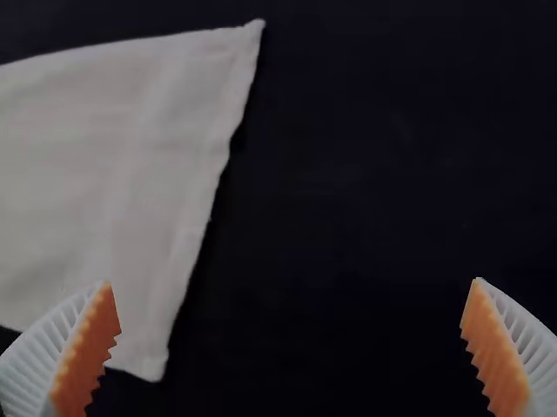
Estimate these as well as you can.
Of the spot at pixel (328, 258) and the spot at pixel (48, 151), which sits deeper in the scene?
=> spot at pixel (48, 151)
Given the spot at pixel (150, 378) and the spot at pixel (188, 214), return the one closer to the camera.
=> spot at pixel (150, 378)
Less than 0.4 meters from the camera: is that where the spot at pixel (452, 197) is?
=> Yes
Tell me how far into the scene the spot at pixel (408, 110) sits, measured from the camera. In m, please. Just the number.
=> 0.284
